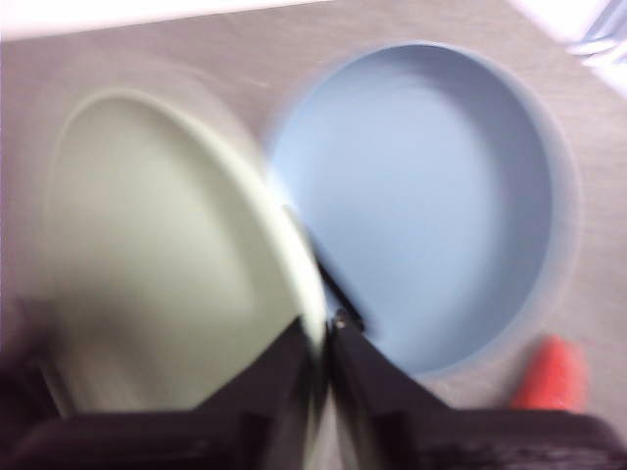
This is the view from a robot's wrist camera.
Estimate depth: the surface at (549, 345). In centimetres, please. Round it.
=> 38 cm.
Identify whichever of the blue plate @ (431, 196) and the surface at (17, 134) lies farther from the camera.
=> The surface at (17, 134).
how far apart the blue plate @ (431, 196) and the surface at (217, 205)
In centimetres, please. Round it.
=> 16 cm.
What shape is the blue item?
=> Round, like a dish.
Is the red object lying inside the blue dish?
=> No, it's outside it.
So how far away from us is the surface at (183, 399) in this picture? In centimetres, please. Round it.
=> 16 cm.
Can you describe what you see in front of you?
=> A pale, greenish-white round dish is tilted close to the camera, with black gripper parts at its lower edge. Behind it, a light blue round dish rests on a brownish-grey surface. A blurry red object is near the lower right, and something whitish is in the upper right corner.
